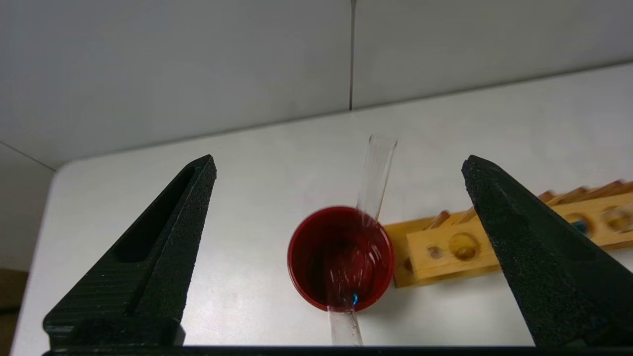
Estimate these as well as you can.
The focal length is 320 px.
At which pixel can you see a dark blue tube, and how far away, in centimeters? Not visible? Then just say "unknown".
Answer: unknown
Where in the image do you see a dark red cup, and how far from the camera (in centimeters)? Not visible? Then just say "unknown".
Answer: <341, 262>, 32 centimeters
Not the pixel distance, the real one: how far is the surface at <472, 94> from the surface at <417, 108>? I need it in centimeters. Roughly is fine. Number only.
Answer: 7
